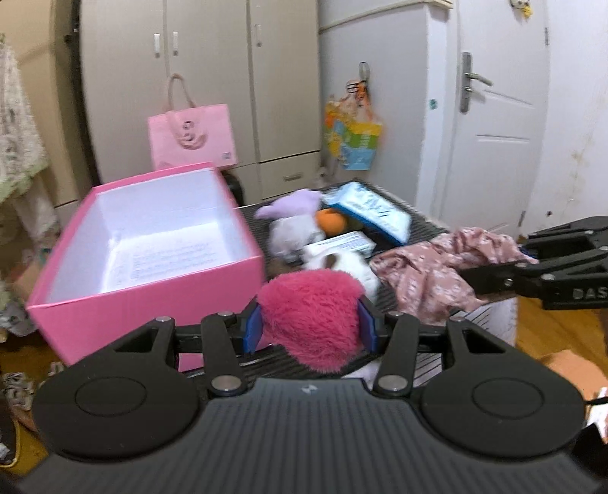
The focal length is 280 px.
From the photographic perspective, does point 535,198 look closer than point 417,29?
No

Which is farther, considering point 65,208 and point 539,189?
point 539,189

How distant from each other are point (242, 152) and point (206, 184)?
2.709 ft

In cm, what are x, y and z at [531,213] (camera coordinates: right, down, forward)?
(133.1, -12.8, 129.9)

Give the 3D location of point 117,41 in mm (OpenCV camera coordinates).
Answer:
(-715, -730, 698)

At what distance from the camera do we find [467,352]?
6.8 cm

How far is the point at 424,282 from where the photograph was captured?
0.631 feet

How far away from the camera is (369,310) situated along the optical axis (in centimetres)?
12.0

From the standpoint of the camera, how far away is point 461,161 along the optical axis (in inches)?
36.43

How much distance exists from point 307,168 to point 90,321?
1338 millimetres

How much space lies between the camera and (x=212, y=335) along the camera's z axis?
8.7 centimetres

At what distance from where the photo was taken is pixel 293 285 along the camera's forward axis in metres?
0.137

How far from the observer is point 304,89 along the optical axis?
121.7 centimetres

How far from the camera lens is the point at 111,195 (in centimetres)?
37.3

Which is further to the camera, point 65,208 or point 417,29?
point 65,208

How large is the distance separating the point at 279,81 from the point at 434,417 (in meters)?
1.317

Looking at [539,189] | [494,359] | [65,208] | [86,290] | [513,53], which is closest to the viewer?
[494,359]

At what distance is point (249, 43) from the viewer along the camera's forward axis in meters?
0.980

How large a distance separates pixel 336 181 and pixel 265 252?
104.6 cm

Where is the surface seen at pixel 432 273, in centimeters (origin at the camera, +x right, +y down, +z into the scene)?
(9.0, 2.8, 18.9)

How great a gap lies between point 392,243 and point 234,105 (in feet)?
3.198

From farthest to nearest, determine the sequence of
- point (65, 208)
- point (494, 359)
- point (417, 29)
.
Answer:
point (65, 208) > point (417, 29) > point (494, 359)

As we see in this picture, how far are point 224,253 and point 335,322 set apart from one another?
30.1 centimetres
